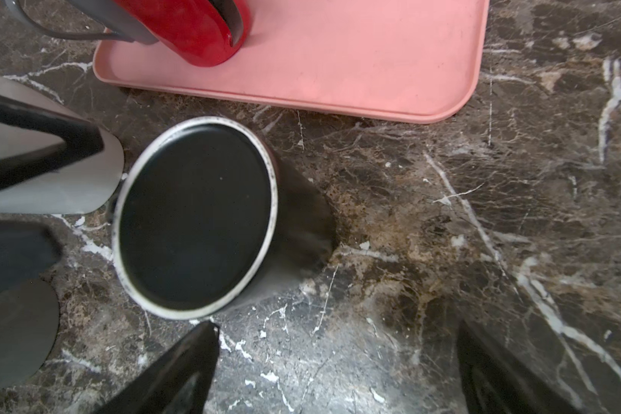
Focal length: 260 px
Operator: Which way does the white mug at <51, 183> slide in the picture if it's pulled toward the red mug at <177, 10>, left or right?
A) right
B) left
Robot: A
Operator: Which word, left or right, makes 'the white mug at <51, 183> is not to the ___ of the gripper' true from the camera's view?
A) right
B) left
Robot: A
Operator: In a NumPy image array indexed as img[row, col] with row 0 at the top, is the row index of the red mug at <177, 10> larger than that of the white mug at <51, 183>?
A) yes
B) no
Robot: B
